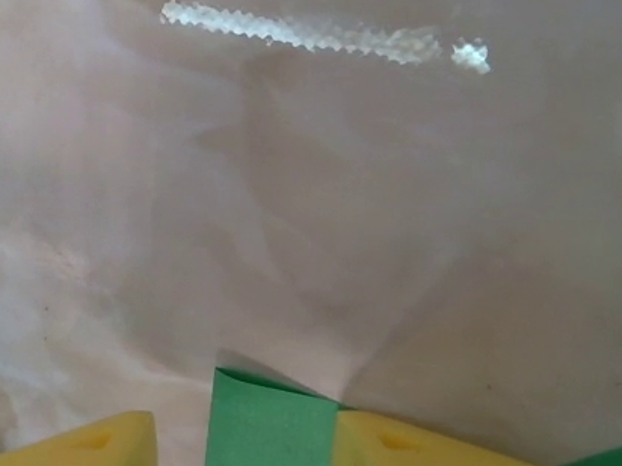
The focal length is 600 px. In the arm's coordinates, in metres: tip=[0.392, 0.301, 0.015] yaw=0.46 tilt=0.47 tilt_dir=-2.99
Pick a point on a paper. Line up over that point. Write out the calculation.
Paper: pixel (266, 465)
Where the gripper would land: (260, 420)
Offset right in the picture ≈ 0.001 m
Offset up in the picture ≈ -0.008 m
Picture right, in the arm's axes = (cos(yaw), sin(yaw)) = (cos(0.46), sin(0.46)) = (0.896, 0.444)
Picture up, in the arm's axes = (-sin(yaw), cos(yaw)) = (-0.444, 0.896)
Move = offset right × picture right + offset up × picture up = 0.001 × (0.896, 0.444) + (-0.008) × (-0.444, 0.896) = (0.004, -0.007) m
Goal = tip + move = (0.392, 0.301) + (0.004, -0.007) = (0.396, 0.294) m
Distance to move = √(0.004² + (-0.007)²) = 0.008 m
Lined up before the move (within 0.02 m)? 0.008 < 0.02, so yes
